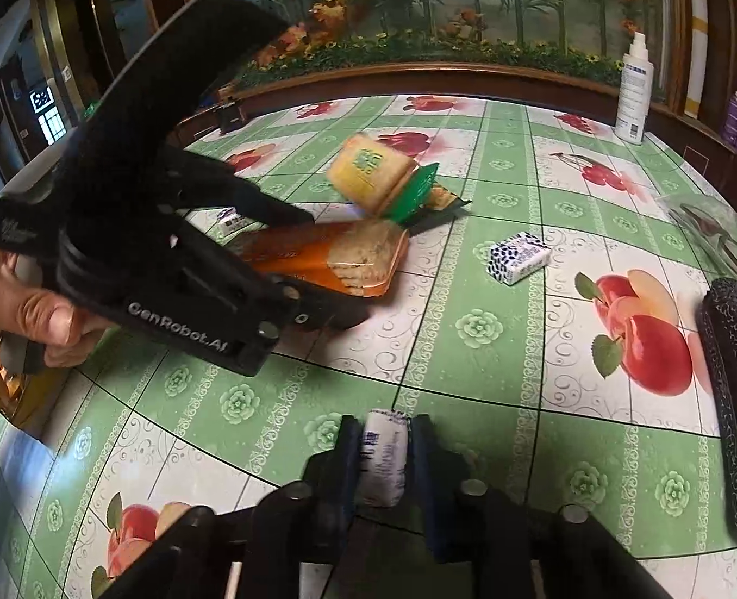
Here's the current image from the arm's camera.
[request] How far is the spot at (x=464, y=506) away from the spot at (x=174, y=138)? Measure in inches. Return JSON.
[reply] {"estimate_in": 65}
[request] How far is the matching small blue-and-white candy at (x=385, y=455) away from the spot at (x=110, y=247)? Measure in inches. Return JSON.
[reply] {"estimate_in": 4}
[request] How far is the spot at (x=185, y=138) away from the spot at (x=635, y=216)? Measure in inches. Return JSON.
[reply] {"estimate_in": 63}
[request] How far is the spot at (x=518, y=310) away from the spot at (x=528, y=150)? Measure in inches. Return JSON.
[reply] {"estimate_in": 9}
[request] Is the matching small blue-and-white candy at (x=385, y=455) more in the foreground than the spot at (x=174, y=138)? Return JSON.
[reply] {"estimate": true}
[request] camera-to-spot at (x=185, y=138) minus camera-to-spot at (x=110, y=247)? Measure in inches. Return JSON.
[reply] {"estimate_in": 45}
